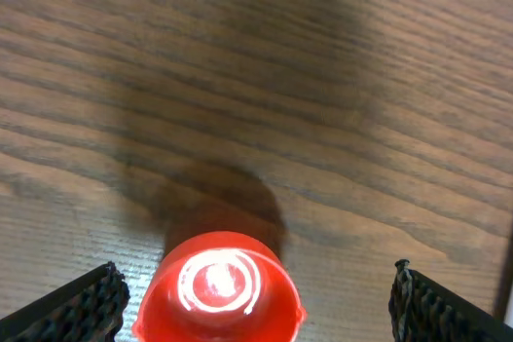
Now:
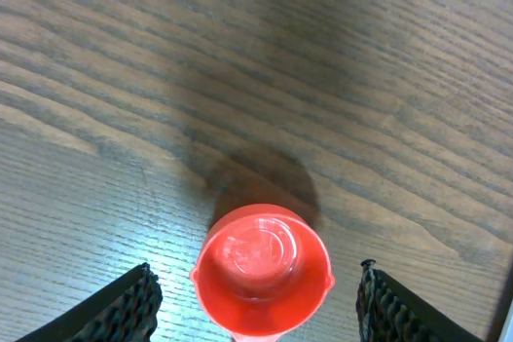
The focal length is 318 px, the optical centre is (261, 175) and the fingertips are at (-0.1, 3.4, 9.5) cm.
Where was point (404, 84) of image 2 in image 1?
[366, 74]
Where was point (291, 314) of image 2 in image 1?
out of view
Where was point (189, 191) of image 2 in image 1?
[131, 224]
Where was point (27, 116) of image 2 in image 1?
out of view
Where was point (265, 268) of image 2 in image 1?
[226, 303]
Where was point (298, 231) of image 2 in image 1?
[258, 260]
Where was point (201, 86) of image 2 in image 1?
[129, 101]
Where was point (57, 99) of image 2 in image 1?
out of view
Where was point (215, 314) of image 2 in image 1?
out of view
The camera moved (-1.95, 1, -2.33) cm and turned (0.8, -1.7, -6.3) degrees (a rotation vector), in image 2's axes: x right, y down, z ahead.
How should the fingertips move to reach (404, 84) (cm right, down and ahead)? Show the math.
Same point in image 1: (366, 74)
Lens distortion: small
Corrected for the turn = (366, 74) rotated by (-0.8, 1.7, 6.3) degrees = (386, 91)
Parallax in x = 386 - 404 = -18 px
Pixels from centre = 386 - 261 = 125 px
Depth = (focal length · move right - pixels from centre · move ahead) / parallax = (318 · (-1.95) - 125 · (-2.33)) / (-18) = (-620.1 - (-291.25)) / (-18) = -328.85 / (-18) = 18.3 cm
Right of the camera = (x - centre x) · depth / focal length = (404 - 261) · 18.3 / 318 = 8.2 cm
Down from the camera = (y - centre y) · depth / focal length = (84 - 175) · 18.3 / 318 = -5.2 cm
From the fingertips = (right, down, depth) - fingertips = (8.2, -5.2, 18.3) - (-0.1, 3.4, 9.5) = (8.3, -8.6, 8.8) cm
Between the fingers? no
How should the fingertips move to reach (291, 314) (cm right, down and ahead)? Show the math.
Same point in image 1: out of view, so can't triangulate
Estimated depth ≈ 16.0 cm
Right of the camera = (x - centre x) · depth / focal length = (291 - 261) · 16.0 / 318 = 1.5 cm
Down from the camera = (y - centre y) · depth / focal length = (314 - 175) · 16.0 / 318 = 7.0 cm
From the fingertips = (right, down, depth) - fingertips = (1.5, 7.0, 16.0) - (-0.1, 3.4, 9.5) = (1.6, 3.6, 6.5) cm
Between the fingers? no
